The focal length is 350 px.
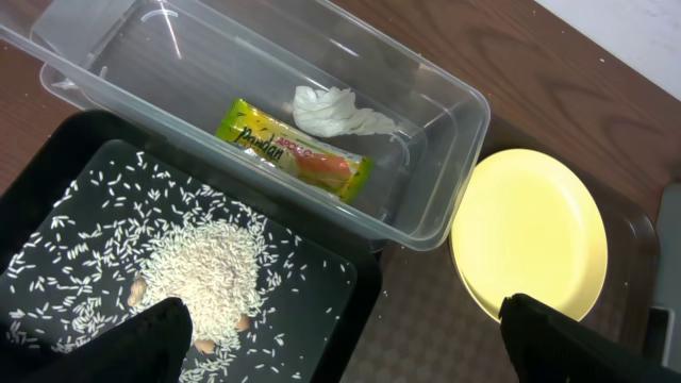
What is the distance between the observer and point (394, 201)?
33.1cm

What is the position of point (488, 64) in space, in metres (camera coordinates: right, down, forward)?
(0.170, -0.149, 0.402)

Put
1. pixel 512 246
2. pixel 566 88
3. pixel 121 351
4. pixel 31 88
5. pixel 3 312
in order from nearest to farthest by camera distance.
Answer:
1. pixel 121 351
2. pixel 3 312
3. pixel 31 88
4. pixel 512 246
5. pixel 566 88

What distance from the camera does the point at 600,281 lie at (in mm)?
355

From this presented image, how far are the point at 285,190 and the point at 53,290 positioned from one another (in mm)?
193

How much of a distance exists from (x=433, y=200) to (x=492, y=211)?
0.137 m

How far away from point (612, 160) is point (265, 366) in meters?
0.455

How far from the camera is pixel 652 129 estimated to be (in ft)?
1.465

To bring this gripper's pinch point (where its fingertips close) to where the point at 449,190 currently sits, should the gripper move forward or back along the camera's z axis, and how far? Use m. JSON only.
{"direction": "forward", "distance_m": 0.151}

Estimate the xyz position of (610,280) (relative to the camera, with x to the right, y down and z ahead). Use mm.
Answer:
(298, 99, 383)

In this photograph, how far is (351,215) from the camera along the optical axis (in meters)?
0.224

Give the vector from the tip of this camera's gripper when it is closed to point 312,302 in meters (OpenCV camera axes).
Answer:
(-0.027, 0.063, 0.207)

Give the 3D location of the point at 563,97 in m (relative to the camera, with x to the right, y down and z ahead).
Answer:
(0.269, -0.116, 0.420)

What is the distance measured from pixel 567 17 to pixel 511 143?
20.8 cm

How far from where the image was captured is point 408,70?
0.269 metres

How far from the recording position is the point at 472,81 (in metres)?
0.392

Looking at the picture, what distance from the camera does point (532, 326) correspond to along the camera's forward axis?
8.1 cm

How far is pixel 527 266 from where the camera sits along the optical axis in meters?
0.358

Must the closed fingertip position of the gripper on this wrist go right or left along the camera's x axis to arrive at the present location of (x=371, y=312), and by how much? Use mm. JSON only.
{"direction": "right", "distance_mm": 25}

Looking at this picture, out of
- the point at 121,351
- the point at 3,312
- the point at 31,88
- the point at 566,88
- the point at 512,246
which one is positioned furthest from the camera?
the point at 566,88

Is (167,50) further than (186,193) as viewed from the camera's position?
Yes

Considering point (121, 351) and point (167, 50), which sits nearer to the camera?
point (121, 351)

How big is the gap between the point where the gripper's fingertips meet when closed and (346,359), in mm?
218

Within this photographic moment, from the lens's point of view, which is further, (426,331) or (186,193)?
(426,331)

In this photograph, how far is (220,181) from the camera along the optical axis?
297mm

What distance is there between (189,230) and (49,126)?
142 millimetres

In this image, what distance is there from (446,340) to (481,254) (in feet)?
0.298
